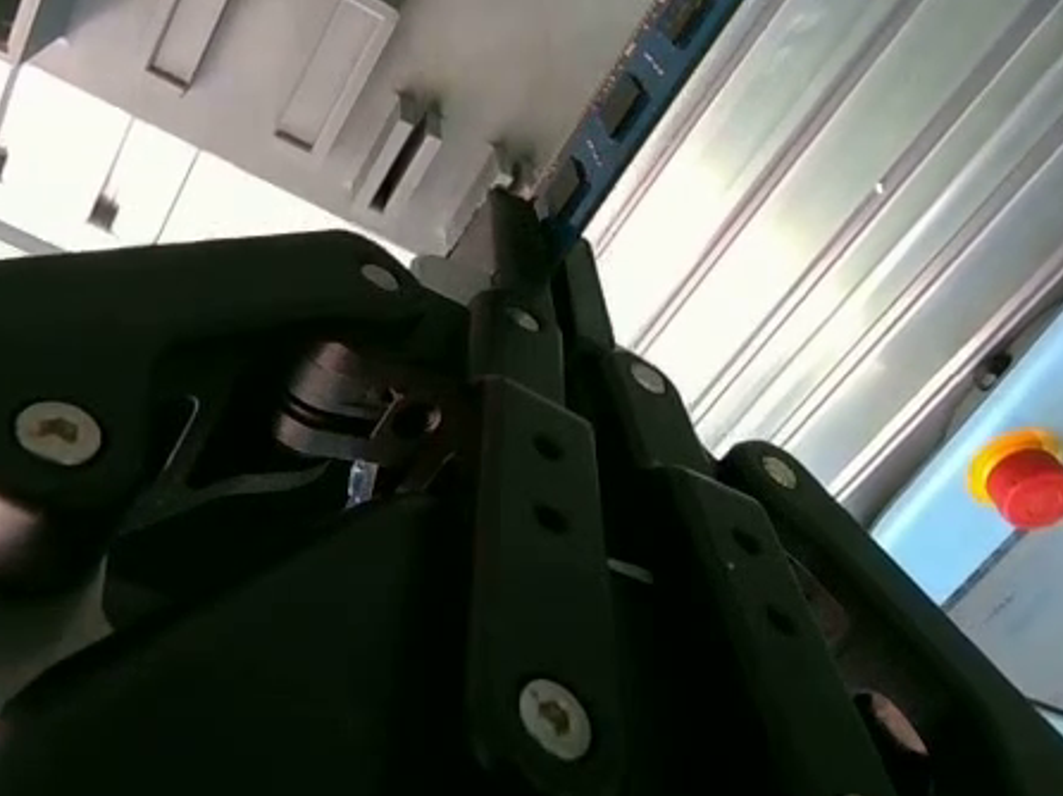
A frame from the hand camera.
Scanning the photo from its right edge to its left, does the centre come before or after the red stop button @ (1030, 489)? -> After.
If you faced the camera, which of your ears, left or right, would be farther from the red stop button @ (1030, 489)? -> Right.
